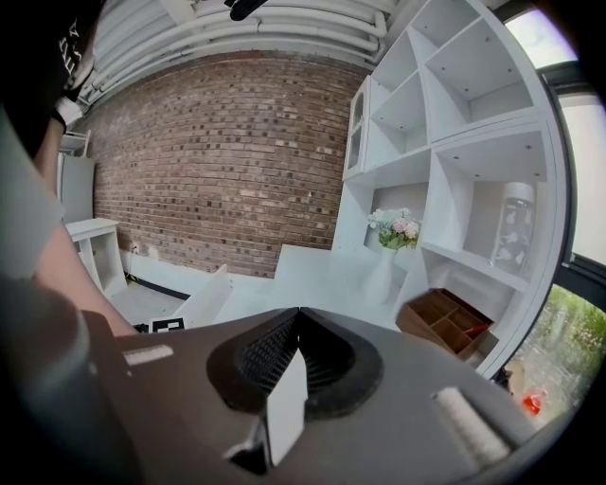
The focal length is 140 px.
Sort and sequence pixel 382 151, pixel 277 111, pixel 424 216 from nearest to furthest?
pixel 424 216 < pixel 382 151 < pixel 277 111

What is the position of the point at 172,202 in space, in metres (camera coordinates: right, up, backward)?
(-1.102, 0.307, -0.976)

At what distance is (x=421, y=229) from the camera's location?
0.291 meters

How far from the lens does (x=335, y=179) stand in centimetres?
102.9

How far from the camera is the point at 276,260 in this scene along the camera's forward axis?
3.798 ft

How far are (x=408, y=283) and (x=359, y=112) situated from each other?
96.2 cm

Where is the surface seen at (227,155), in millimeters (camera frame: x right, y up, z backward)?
(-550, 626, -934)

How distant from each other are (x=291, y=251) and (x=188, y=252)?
966 mm

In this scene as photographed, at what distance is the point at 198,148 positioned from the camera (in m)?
0.894

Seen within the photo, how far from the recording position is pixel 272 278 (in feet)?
3.904

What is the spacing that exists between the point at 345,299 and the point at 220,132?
53.92 inches

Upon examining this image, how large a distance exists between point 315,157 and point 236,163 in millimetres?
602

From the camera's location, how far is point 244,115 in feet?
2.824

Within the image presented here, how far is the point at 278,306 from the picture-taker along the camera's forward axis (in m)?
0.381

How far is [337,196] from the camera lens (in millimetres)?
1061

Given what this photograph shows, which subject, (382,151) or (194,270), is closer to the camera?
(382,151)

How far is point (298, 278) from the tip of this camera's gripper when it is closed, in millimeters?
475

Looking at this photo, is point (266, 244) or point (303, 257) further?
point (266, 244)

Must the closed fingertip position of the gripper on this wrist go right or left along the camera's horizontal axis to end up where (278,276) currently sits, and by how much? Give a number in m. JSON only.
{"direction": "left", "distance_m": 0.078}

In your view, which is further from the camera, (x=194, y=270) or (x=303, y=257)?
(x=194, y=270)

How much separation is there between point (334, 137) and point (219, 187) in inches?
38.23

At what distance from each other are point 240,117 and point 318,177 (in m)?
0.787

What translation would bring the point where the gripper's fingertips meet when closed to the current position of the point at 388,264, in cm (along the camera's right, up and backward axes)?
(29.7, -3.6, -31.0)

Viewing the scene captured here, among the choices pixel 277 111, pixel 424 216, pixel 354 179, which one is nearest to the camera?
pixel 424 216

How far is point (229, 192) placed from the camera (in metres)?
1.004

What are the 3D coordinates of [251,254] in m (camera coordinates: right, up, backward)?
(-0.397, -0.137, -1.131)

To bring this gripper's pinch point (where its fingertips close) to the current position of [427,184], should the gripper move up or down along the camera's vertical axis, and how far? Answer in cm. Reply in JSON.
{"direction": "up", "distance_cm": 29.3}
